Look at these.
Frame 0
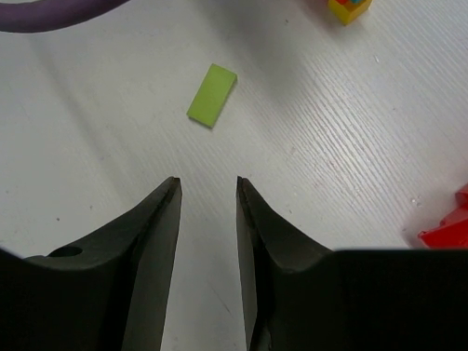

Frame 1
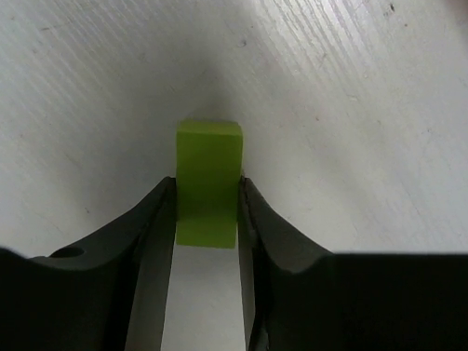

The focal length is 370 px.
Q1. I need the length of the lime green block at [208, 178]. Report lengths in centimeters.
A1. around 5.2 cm

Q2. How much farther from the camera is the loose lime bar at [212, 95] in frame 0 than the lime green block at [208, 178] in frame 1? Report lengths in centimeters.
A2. 17.7 cm

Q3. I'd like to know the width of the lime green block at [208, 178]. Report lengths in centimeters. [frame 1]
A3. around 2.4 cm

